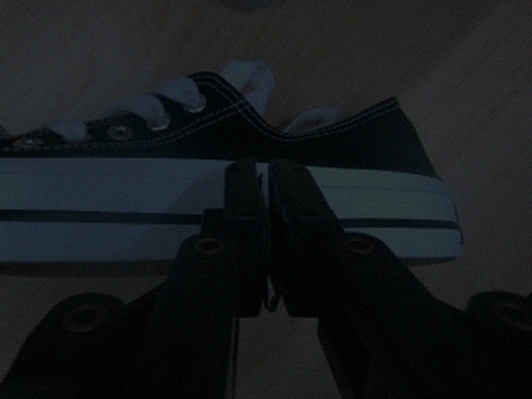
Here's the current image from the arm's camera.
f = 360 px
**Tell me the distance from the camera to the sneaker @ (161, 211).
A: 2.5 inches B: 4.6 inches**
B

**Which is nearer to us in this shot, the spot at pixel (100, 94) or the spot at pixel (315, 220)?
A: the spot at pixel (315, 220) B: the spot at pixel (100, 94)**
A

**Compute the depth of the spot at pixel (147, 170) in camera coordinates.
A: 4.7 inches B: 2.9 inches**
A

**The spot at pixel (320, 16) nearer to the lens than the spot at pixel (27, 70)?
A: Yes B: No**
B

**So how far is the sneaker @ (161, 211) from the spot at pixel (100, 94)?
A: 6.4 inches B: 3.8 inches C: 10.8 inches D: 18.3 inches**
B

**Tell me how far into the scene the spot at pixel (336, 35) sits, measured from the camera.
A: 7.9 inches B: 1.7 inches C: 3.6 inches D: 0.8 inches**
A

